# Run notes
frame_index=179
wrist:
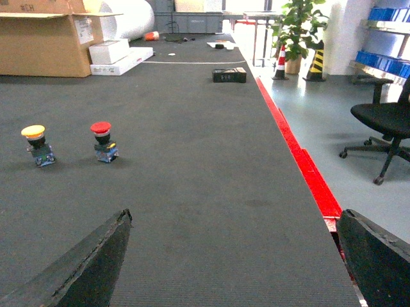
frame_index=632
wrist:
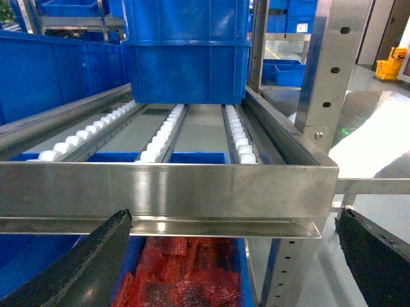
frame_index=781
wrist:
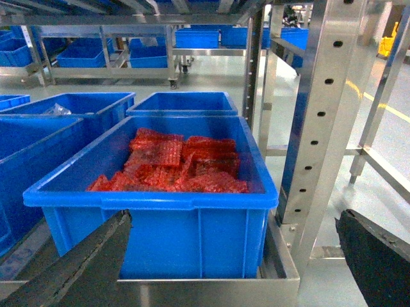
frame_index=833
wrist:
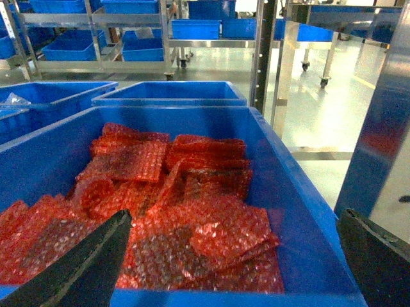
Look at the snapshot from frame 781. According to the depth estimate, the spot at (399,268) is 73 millimeters from the camera.
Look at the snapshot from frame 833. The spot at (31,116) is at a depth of 561 millimeters.
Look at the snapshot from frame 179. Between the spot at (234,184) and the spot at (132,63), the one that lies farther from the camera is the spot at (132,63).
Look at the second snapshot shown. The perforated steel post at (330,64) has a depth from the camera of 343 millimeters.
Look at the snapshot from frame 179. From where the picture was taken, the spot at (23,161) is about 543 millimeters away.
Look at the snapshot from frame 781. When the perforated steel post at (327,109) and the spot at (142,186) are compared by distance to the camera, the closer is the perforated steel post at (327,109).
